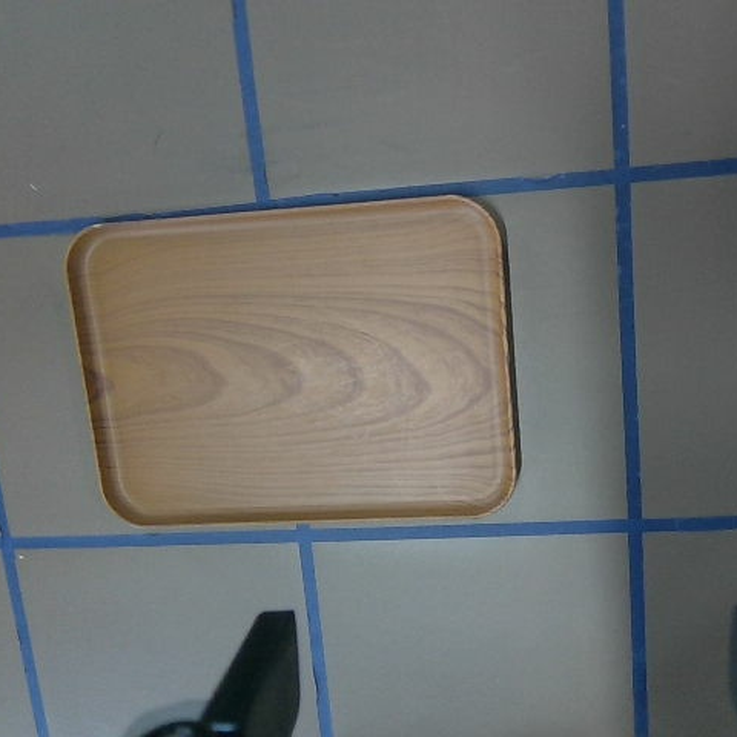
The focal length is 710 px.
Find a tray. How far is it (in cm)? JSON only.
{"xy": [290, 364], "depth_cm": 50.3}
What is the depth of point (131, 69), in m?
0.480
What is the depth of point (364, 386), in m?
0.500
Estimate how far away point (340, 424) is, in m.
0.507
